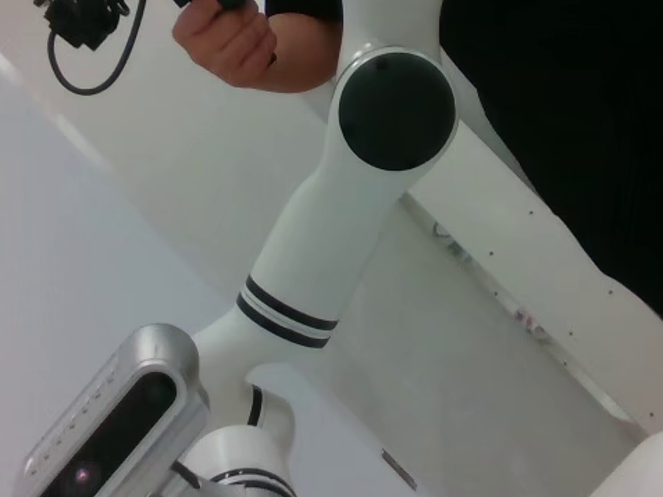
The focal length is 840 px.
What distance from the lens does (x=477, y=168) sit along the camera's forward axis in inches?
74.27

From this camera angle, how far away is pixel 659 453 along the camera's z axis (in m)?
0.73

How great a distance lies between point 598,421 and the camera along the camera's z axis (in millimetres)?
2014

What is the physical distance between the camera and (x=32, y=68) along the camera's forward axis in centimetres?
184.7

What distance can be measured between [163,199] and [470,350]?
777mm

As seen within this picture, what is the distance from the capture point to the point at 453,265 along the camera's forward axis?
2.01 metres

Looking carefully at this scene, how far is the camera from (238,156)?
193.3 centimetres

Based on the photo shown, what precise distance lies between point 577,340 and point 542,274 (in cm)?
17.0

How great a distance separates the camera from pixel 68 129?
0.73 m

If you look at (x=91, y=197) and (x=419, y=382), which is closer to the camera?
(x=91, y=197)

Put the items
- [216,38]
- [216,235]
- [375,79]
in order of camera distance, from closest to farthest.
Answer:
[375,79]
[216,38]
[216,235]

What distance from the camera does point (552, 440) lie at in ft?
6.43

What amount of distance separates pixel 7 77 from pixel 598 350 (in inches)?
59.76

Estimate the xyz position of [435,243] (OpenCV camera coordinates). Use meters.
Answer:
(0.247, -0.012, 2.005)

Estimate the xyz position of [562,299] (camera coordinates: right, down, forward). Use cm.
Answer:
(51.2, 11.2, 189.2)

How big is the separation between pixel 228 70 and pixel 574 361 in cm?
155.3

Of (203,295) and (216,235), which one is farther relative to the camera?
(216,235)

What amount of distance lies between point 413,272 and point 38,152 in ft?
4.35

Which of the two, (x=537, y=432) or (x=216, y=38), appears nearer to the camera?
(x=216, y=38)

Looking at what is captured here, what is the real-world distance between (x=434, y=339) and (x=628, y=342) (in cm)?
42.5

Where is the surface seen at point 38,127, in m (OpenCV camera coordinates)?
(-0.250, -0.104, 0.722)

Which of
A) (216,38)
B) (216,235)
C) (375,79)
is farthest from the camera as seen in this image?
(216,235)

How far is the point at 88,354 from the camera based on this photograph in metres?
0.73
